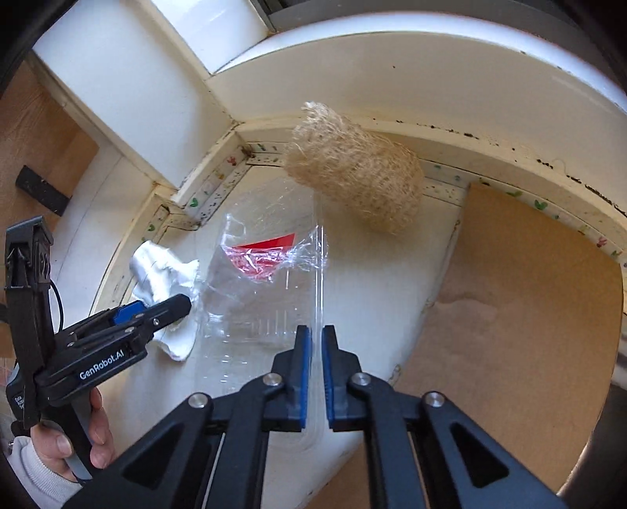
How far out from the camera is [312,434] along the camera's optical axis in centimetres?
12.3

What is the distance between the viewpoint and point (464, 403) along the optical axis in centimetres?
9.4

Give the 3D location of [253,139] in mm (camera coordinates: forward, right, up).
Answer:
(235, -68, 144)

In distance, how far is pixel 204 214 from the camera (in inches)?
9.49

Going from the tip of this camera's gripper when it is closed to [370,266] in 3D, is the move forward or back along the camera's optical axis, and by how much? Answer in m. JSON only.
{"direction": "forward", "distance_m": 0.025}

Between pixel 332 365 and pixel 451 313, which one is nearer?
pixel 332 365

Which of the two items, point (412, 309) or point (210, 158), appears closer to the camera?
point (412, 309)

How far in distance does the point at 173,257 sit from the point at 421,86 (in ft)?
0.742

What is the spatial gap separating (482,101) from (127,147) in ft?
0.969

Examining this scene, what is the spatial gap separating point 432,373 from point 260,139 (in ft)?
0.849

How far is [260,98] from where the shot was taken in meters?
0.181

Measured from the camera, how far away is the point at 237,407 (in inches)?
2.49

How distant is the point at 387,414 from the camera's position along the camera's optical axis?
59 mm

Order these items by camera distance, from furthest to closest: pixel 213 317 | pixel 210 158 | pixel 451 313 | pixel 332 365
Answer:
1. pixel 210 158
2. pixel 213 317
3. pixel 451 313
4. pixel 332 365

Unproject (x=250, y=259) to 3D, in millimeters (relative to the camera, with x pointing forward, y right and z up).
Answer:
(171, -46, 7)

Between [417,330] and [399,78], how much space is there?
157mm

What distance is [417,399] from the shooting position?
7.0 centimetres

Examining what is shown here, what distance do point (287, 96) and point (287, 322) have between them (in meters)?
0.183

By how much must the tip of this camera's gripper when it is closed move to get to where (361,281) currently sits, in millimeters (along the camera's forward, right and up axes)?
(24, 29, 29)

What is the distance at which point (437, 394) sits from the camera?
0.065 meters

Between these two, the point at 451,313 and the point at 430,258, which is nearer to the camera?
the point at 451,313

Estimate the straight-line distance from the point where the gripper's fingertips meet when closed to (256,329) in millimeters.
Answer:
53

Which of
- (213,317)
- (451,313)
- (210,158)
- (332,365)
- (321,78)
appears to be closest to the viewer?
(332,365)

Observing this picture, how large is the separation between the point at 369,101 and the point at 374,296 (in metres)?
0.137

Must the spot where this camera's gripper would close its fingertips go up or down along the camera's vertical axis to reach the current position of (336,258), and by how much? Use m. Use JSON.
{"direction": "up", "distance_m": 0.044}

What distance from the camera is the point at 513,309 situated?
10.1cm

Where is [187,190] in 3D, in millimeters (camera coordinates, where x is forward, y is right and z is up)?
(218, -133, 83)
